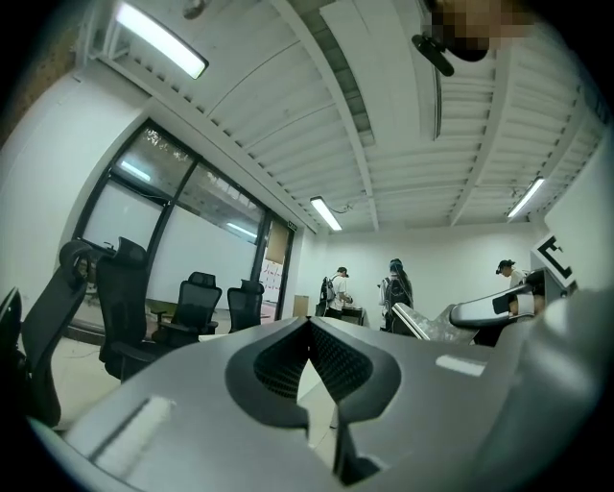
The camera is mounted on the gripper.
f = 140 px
From the lens, point [408, 262] is about 2.69 metres away.
Measured point to point, point [408, 262] and point [295, 234] are 2.65 metres apart.
In the depth comparison of point [350, 207] and point [287, 240], the closer one is point [350, 207].
Seen from the camera, of point [295, 234] and point [296, 307] the further one is point [295, 234].
Measured from the camera, point [300, 207] is 3.18 metres away.
From the lens, point [422, 238] is about 2.67 metres away.
